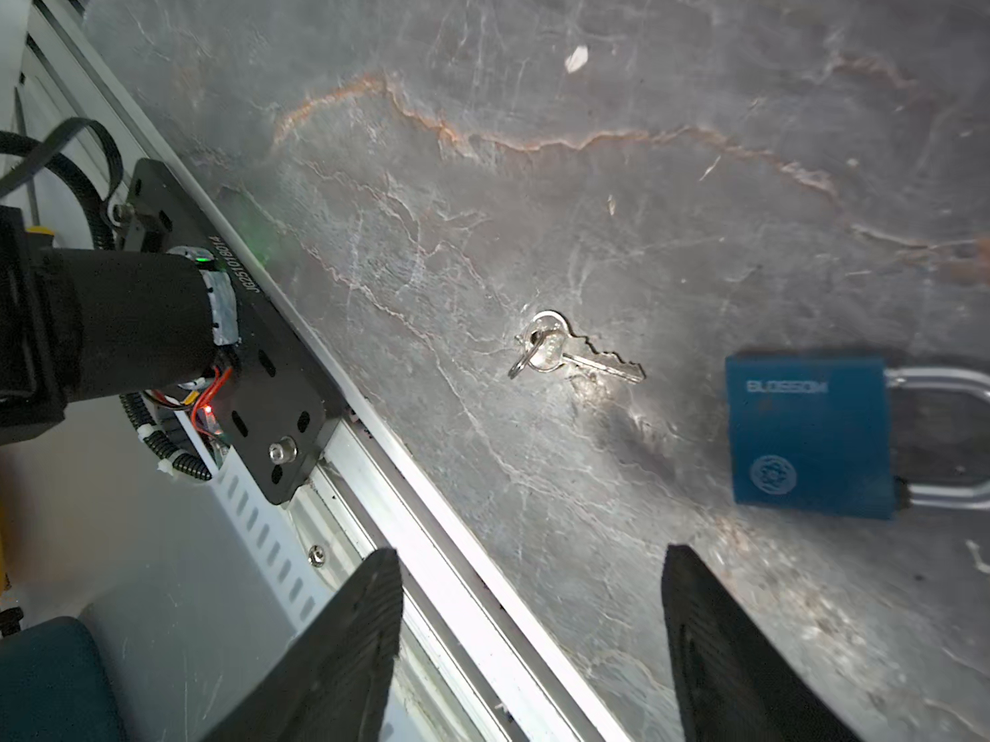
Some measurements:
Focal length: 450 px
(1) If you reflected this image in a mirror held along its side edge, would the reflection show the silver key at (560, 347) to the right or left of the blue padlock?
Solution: Right.
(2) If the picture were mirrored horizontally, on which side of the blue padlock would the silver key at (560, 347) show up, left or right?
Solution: Right.
